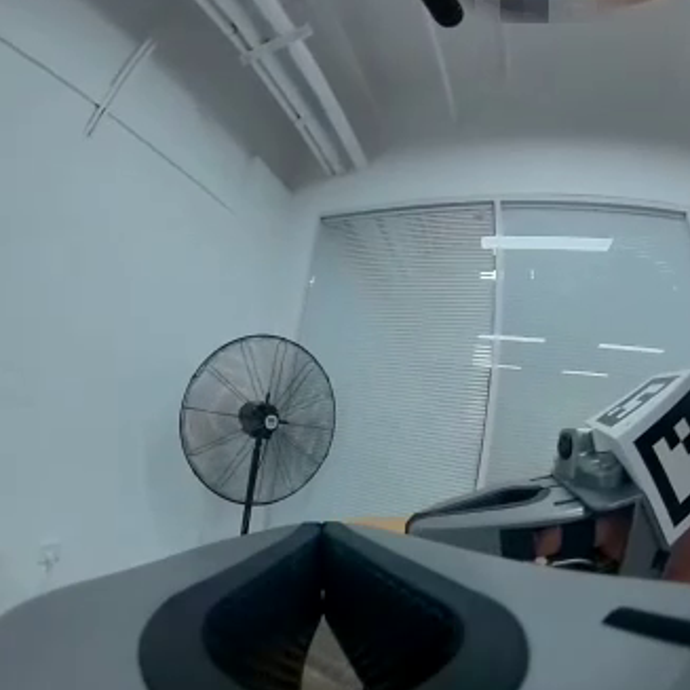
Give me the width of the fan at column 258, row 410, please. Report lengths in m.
0.790 m
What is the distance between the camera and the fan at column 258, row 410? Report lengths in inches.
59.7 in
